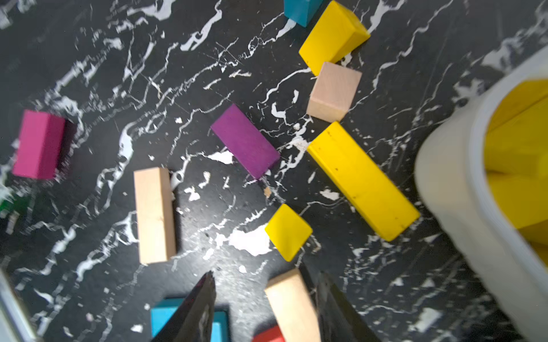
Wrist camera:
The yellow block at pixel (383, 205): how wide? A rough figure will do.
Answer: 3 centimetres
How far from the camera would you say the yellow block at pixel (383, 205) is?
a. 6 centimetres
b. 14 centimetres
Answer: b
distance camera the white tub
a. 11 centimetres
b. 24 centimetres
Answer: a
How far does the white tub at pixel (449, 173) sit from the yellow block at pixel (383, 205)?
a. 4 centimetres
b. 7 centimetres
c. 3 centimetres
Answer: a
